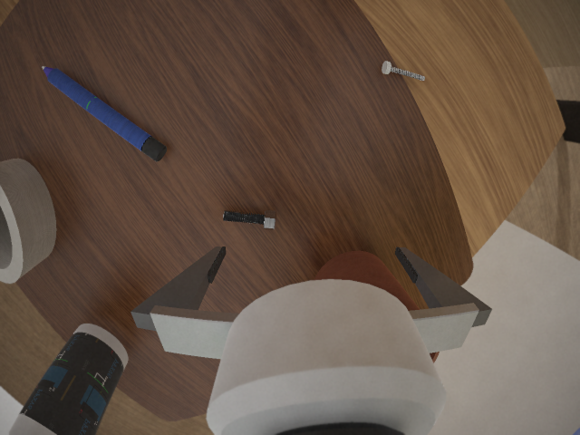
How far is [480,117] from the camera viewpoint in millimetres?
181

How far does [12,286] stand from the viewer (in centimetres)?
111.7

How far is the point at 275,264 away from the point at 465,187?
0.175 meters

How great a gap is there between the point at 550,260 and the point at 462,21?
514 millimetres

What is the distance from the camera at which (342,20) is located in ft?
0.498

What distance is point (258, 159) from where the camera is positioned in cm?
18.0

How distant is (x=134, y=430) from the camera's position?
166.8 cm

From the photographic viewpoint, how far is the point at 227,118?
0.169 m

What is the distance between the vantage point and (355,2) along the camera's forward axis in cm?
14.7

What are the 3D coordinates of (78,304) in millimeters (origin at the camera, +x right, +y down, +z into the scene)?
(-215, 88, 206)

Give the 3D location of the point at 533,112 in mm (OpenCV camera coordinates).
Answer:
(248, -107, 181)

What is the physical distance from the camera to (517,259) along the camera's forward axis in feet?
1.464

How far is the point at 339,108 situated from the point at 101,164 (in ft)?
0.595

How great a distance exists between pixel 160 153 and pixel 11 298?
7.414 ft

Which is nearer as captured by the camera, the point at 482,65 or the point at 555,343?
the point at 482,65

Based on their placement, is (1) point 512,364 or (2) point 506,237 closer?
(1) point 512,364

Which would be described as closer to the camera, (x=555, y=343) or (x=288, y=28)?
(x=288, y=28)
